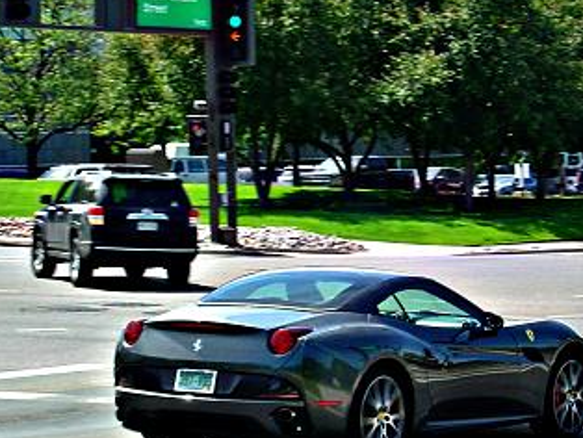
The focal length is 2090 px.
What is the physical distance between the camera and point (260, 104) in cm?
6402

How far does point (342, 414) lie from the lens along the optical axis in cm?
1420

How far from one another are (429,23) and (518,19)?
120 inches

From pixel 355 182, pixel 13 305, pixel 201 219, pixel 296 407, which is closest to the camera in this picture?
pixel 296 407

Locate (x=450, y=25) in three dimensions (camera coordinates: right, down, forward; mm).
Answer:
(5124, -6257, 67493)

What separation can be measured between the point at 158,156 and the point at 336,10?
7.52 metres

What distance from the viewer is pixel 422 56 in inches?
2629

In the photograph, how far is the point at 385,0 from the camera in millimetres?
70468

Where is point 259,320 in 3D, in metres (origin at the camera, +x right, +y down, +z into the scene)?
(-0.23, 0.71, 14.60)

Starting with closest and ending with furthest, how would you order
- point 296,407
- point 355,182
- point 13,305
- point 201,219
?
point 296,407
point 13,305
point 201,219
point 355,182

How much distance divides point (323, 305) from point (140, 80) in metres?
55.6

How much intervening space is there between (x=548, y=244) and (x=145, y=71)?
16.5 meters

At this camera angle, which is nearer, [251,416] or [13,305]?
[251,416]

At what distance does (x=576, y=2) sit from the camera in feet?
243

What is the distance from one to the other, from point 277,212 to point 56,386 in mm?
44960

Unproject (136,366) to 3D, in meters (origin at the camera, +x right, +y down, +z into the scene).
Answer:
(-1.10, 1.05, 14.86)

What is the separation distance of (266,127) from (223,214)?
421 cm

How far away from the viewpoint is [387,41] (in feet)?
226

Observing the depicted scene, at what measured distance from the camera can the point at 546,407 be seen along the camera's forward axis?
634 inches

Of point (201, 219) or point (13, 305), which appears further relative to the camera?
point (201, 219)

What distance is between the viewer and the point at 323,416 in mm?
14145

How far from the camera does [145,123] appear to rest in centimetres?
7047
